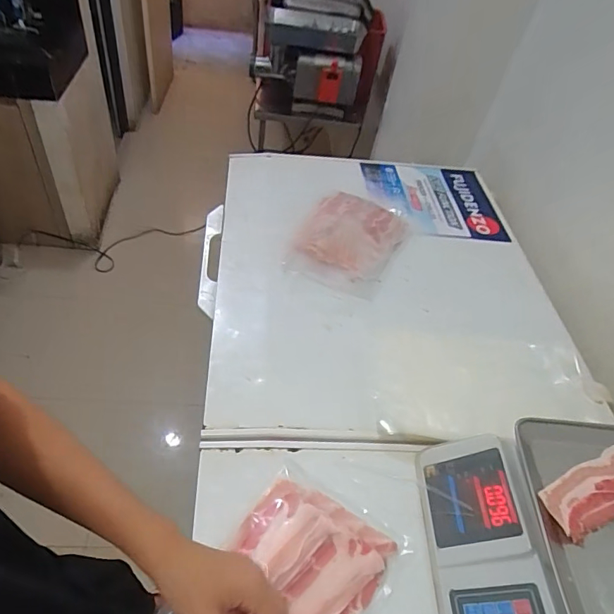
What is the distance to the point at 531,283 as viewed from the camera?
0.90 meters

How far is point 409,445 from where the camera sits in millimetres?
618

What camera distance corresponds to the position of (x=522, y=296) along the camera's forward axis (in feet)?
2.84

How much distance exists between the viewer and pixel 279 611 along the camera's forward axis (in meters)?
0.36

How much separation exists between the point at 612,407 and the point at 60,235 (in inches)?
91.36

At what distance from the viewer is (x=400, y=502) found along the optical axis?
0.56m

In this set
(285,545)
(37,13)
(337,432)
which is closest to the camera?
(285,545)

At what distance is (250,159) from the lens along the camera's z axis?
1.19 m

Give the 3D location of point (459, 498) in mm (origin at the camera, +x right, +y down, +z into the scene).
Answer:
(189, 241, 530)

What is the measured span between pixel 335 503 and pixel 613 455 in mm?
337

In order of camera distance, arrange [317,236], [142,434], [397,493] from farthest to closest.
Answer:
[142,434] → [317,236] → [397,493]

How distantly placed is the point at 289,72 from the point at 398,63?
419 mm

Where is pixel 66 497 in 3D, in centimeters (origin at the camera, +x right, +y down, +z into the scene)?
(-23.2, 18.3, 37.7)

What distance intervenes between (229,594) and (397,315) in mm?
570

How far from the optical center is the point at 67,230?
85.67 inches

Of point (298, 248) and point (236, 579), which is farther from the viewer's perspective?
point (298, 248)

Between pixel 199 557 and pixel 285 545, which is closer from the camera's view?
pixel 199 557

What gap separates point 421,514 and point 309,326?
14.36 inches

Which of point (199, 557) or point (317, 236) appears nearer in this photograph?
point (199, 557)

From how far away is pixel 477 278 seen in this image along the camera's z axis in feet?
2.97

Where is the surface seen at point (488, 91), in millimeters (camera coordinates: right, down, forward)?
(536, -625, 1533)

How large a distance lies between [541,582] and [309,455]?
300 mm

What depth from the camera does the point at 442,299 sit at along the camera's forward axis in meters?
0.86
